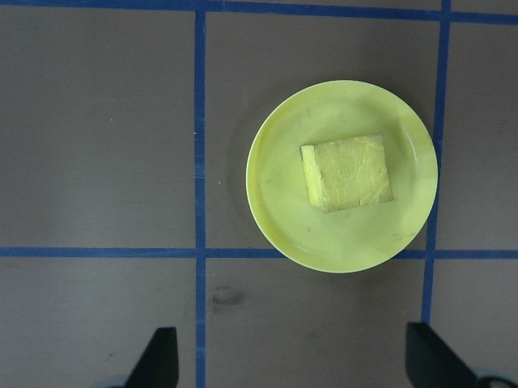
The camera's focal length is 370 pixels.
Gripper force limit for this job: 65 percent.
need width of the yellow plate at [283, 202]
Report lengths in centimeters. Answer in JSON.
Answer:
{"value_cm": 19}
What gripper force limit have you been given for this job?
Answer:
65 percent
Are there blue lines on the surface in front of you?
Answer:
Yes, there are.
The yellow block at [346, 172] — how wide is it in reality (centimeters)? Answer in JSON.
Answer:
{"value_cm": 8}
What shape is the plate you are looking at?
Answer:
Round
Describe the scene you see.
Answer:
A round yellow plate with a yellow block on it sits on a dark grey surface. Blue lines cross the surface in a grid, and dark gripper parts show at the bottom edge of the view.
